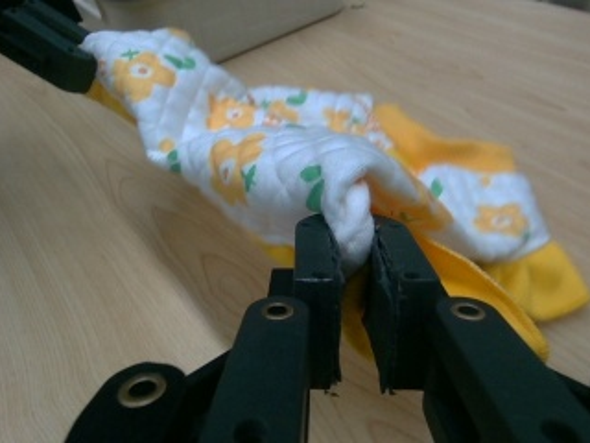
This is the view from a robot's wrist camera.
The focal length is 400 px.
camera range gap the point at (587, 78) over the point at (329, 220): 229 mm
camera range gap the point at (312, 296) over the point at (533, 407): 27 mm
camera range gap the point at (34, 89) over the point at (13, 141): 56 mm
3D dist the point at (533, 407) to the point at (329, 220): 58 mm
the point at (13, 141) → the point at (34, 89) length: 84 mm
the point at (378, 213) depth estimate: 120 mm
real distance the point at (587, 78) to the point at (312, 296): 374 mm
